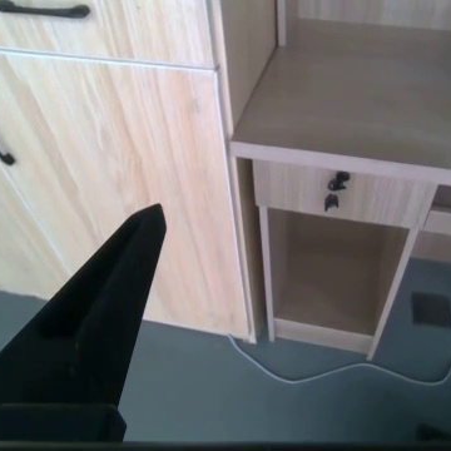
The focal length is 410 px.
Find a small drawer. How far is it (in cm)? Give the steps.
Pixel: (387, 201)
Opposite edges: (254, 181), (429, 206)
Apparent size = sqrt((429 - 254)^2 + (206 - 181)^2) = 177 px
Actual size: about 26.6 cm
Depth = focal length * actual size / apparent size = 410 * 26.6 / 177 = 61.6 cm
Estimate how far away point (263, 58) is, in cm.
69.0
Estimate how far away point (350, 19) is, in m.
0.81
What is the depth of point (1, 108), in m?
0.60
